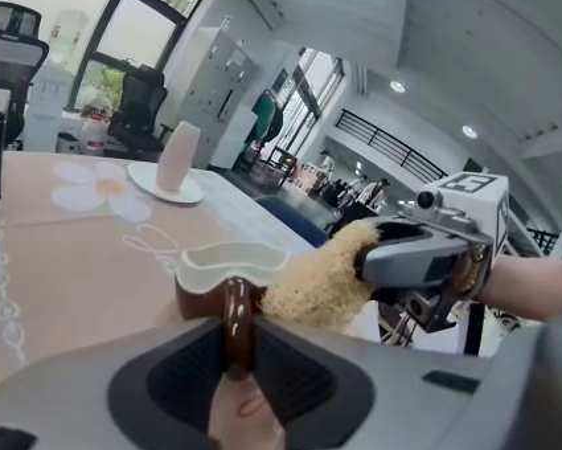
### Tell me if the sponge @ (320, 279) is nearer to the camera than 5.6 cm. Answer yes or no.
No.

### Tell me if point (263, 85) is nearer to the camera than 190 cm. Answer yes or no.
No.

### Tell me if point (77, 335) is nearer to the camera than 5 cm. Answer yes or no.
No.

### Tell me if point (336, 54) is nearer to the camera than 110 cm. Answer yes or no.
No.

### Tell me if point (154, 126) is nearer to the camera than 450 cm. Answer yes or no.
Yes.

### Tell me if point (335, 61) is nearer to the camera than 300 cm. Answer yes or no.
No.

